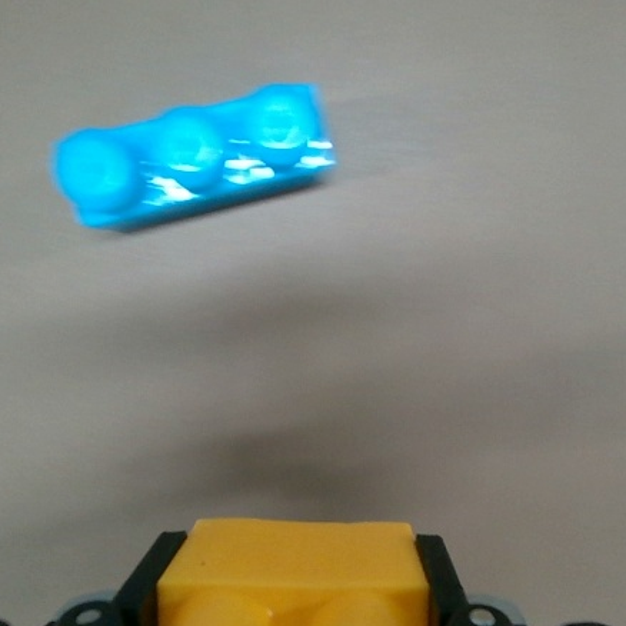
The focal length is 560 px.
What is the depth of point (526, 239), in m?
0.256
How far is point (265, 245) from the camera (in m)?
0.246
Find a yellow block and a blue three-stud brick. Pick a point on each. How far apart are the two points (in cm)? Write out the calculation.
Yellow block: at (266, 603), depth ≈ 12.0 cm
Blue three-stud brick: at (193, 160), depth ≈ 18.8 cm
Gap across the image ≈ 12.4 cm
Depth gap = 18.8 - 12.0 = 6.8 cm
Distance = √(gap across the image² + depth gap²) = √(12.4² + 6.8²) = 14.1 cm
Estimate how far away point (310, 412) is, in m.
0.261
